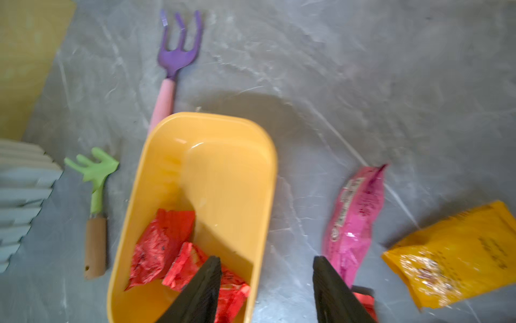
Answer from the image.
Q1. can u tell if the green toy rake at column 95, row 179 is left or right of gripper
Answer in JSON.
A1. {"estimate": "left"}

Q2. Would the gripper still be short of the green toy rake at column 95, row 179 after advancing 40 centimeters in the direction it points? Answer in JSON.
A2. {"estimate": false}

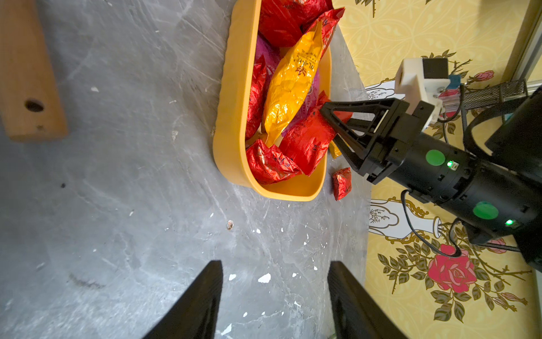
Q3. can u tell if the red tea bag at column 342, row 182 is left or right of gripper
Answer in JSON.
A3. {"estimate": "right"}

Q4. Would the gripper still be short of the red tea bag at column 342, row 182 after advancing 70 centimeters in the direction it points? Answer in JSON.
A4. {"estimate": false}

